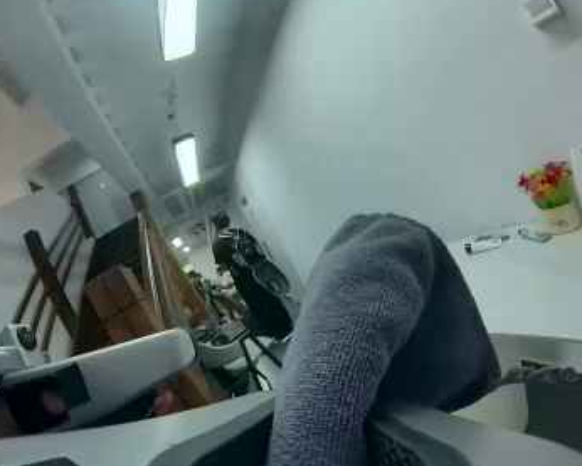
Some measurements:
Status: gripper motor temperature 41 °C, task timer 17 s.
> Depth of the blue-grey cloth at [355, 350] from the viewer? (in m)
0.07m.
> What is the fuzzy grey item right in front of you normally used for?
It is normally used for wiping or drying things.
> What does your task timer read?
My task timer reads 17 s.
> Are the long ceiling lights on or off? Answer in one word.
On
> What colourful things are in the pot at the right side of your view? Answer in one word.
Flowers
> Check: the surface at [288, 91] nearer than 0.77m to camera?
No.
